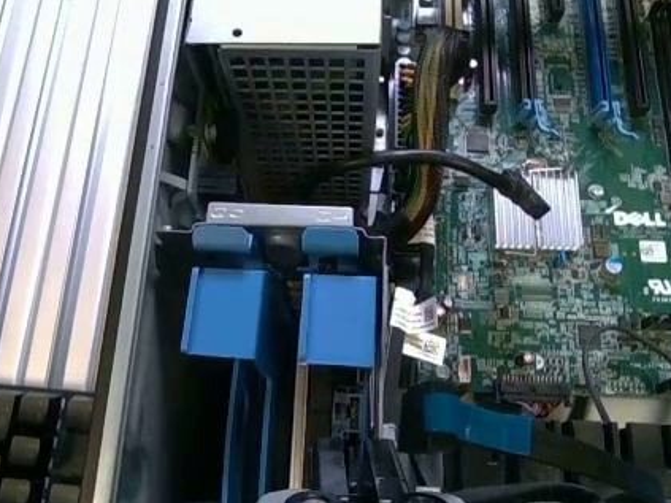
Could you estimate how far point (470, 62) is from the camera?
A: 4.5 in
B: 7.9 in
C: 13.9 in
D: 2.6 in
C: 13.9 in
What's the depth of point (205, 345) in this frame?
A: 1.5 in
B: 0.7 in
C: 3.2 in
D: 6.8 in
D: 6.8 in
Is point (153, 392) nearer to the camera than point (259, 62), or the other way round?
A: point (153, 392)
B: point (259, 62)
A: point (153, 392)
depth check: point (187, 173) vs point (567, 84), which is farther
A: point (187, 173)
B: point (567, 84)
B: point (567, 84)
